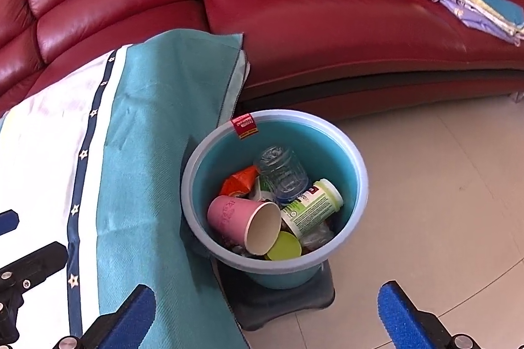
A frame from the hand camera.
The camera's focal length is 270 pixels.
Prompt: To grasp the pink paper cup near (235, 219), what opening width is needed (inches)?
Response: Around 2.4 inches.

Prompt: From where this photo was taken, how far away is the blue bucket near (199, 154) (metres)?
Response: Around 0.353 metres.

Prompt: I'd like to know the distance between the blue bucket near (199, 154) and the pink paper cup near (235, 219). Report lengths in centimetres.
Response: Around 10.0 centimetres.

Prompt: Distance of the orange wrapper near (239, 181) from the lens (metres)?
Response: Around 0.430 metres.

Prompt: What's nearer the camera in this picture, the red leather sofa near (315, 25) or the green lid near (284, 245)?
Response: The green lid.

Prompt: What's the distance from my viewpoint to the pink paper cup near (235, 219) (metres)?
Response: Around 0.339 metres.

